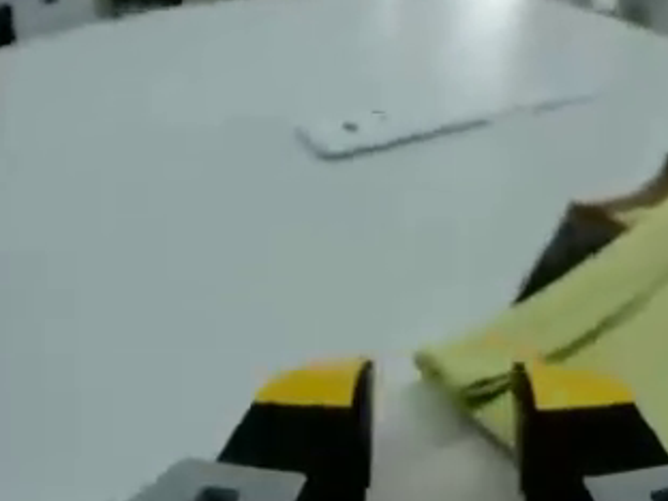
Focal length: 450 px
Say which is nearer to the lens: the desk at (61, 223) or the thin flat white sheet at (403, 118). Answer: the desk
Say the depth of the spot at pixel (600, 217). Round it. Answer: roughly 22 centimeters
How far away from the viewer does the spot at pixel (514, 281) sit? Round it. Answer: roughly 20 centimeters
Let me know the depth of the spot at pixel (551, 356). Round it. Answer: roughly 16 centimeters
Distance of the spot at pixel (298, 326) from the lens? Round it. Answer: roughly 19 centimeters
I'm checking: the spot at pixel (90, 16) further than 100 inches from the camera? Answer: no
